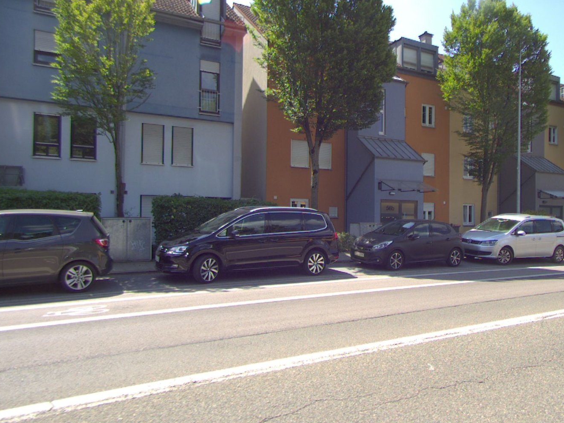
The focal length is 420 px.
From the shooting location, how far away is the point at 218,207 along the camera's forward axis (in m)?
13.5

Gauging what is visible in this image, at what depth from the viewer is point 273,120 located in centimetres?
1959

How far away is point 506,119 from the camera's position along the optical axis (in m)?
21.2

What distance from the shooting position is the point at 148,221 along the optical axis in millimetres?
12946

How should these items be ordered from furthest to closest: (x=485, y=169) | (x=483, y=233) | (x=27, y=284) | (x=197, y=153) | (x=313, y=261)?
(x=485, y=169)
(x=197, y=153)
(x=483, y=233)
(x=313, y=261)
(x=27, y=284)

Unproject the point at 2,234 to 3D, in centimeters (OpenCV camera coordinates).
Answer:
(-526, 42, 840)

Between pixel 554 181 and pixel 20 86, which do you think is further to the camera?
pixel 554 181

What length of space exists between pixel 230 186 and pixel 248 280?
8252 millimetres

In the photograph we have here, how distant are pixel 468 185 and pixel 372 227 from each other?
13782 mm

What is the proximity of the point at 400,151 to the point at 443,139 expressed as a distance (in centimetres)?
556

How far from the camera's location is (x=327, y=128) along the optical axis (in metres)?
16.4

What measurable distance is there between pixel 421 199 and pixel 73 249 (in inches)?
739

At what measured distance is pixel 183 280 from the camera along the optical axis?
993 cm

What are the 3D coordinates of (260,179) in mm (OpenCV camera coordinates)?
(-951, -1432, 19696)

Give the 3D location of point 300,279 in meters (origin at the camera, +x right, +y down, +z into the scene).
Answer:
(0.45, 1.54, 9.90)

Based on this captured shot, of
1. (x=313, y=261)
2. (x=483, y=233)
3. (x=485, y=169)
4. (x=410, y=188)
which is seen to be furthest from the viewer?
(x=485, y=169)

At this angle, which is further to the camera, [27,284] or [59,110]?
[59,110]

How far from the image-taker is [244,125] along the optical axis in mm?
22148

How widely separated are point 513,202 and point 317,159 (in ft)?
42.7

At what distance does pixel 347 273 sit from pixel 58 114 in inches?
463

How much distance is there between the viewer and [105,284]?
9.32 metres

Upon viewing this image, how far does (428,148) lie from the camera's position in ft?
76.3
